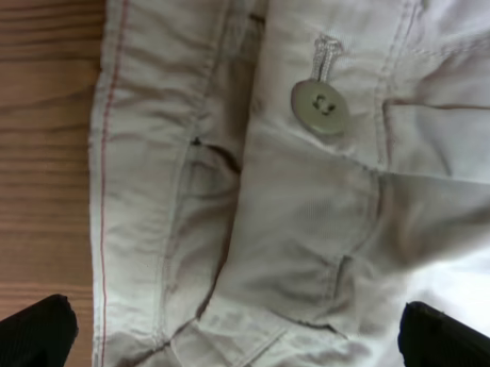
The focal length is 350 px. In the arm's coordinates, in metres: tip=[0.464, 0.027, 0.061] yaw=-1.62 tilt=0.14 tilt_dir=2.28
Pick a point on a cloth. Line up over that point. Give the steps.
Cloth: at (277, 230)
Going straight down, the gripper lands at: (252, 194)
Error right in the image ≈ 0.012 m
Error up in the image ≈ -0.018 m
Image right, in the arm's axes = (cos(yaw), sin(yaw)) = (cos(-1.62), sin(-1.62)) = (-0.049, -0.999)
Image up, in the arm's axes = (-sin(yaw), cos(yaw)) = (0.999, -0.049)
Move = error right × image right + error up × image up = 0.012 × (-0.049, -0.999) + (-0.018) × (0.999, -0.049) = (-0.019, -0.011) m
New position = tip + move = (0.464, 0.027) + (-0.019, -0.011) = (0.445, 0.016) m
Length of the move = √((-0.019)² + (-0.011)²) = 0.022 m
Lined up already (within 0.02 m)? 0.022 ≥ 0.02, so no
